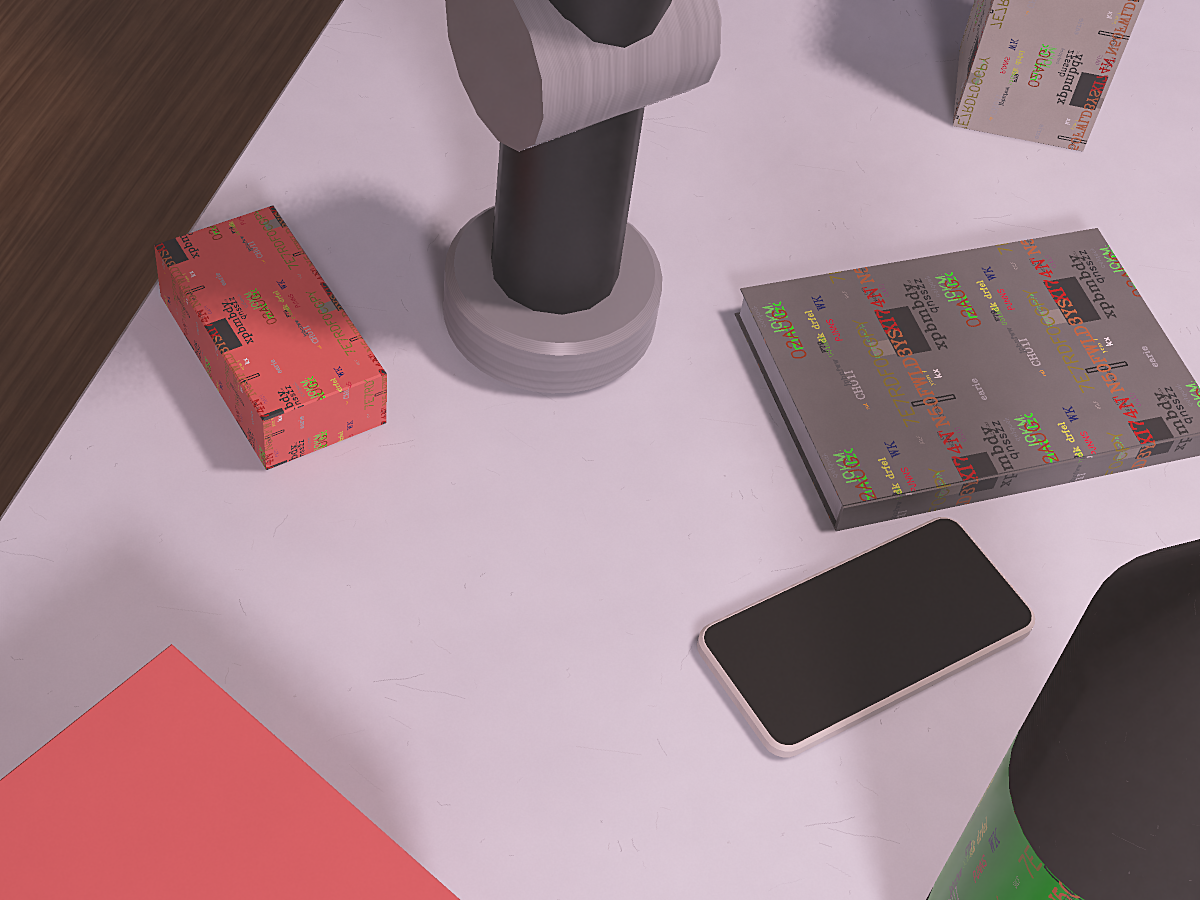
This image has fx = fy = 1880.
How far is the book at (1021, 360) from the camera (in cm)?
94.2
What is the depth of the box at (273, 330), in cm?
84.4
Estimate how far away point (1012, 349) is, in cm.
89.8
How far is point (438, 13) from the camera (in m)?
1.037
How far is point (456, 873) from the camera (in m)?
0.725
